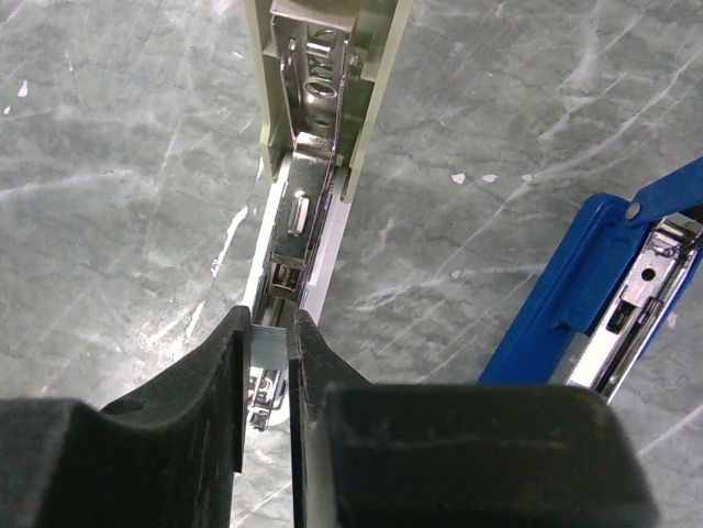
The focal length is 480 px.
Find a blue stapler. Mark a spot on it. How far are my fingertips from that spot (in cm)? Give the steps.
Where the fingertips would meet: pixel (271, 321), depth ≈ 14.9 cm
Blue stapler: pixel (635, 246), depth ≈ 14.4 cm
Ahead = object depth − fingertip depth = 14.4 − 14.9 = -0.5 cm
Right of the fingertips ≈ 11.1 cm
Down from the fingertips ≈ -2.3 cm
Distance = √(ahead² + right² + down²) = √((-0.5)² + 11.1² + (-2.3)²) = 11.3 cm
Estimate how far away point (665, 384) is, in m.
0.176
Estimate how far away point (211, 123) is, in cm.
18.3
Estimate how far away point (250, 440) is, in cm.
19.8
